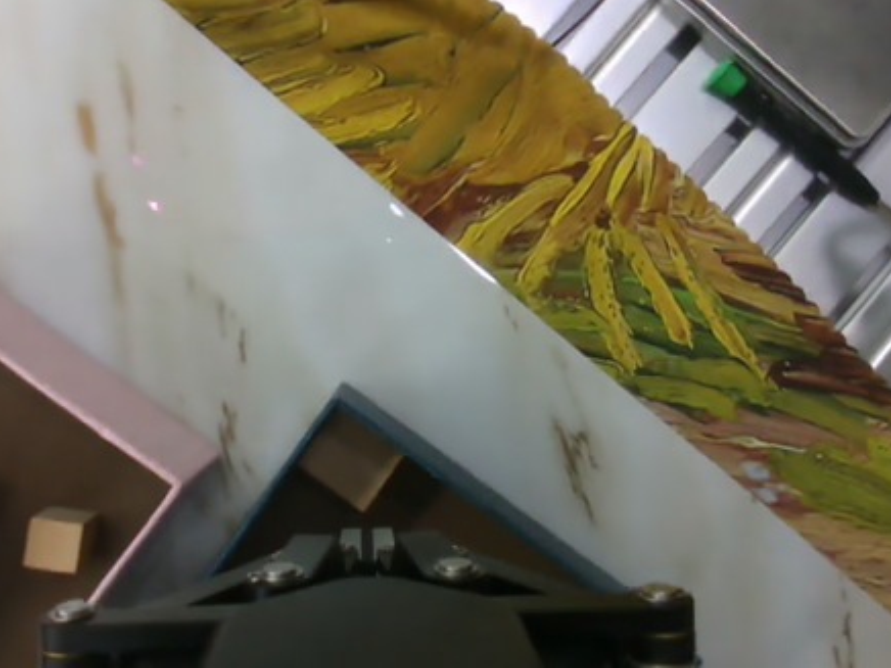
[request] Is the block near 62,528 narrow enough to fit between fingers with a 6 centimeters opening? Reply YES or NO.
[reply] YES.
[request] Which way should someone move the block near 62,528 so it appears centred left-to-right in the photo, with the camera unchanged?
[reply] right
